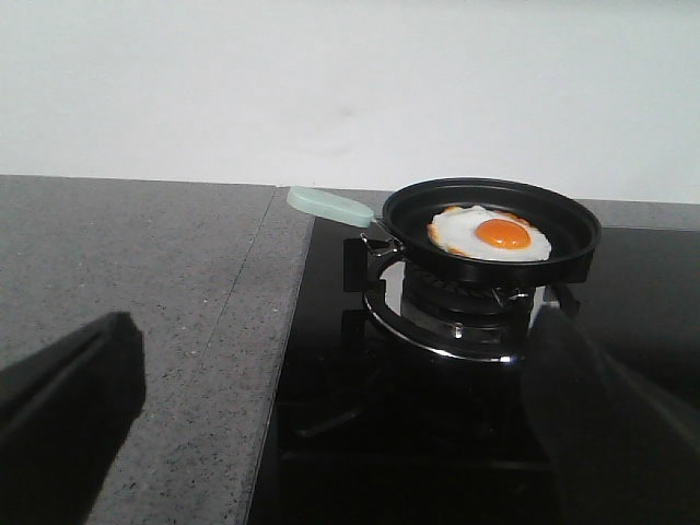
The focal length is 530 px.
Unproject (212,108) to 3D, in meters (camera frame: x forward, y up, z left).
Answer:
(0.681, 0.164, 0.175)

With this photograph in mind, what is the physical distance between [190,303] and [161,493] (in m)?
0.192

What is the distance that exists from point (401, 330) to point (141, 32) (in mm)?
481

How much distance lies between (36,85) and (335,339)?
52.7 centimetres

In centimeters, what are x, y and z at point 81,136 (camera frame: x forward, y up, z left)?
(69.9, 13.2, 34.8)

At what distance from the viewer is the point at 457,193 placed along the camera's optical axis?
50.2 cm

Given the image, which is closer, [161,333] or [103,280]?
[161,333]

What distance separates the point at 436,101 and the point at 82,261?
0.441m

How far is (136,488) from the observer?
0.976ft

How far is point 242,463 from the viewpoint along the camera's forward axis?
31.4 centimetres

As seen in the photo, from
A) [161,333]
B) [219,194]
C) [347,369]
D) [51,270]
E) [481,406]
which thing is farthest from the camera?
[219,194]

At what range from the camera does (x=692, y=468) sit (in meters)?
0.067

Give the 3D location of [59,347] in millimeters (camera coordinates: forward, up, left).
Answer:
(84, -17, 45)

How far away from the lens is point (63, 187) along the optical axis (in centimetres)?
69.5

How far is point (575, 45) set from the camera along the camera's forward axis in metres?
0.637

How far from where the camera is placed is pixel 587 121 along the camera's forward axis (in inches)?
26.69

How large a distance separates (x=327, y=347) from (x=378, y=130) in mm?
362

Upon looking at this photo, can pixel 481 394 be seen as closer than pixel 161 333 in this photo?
Yes

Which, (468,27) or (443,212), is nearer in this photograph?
(443,212)

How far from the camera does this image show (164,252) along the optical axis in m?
0.546

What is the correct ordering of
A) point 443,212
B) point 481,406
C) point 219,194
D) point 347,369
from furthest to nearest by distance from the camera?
point 219,194 > point 443,212 > point 347,369 > point 481,406

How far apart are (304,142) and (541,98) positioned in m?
0.302

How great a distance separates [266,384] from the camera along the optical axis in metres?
0.374
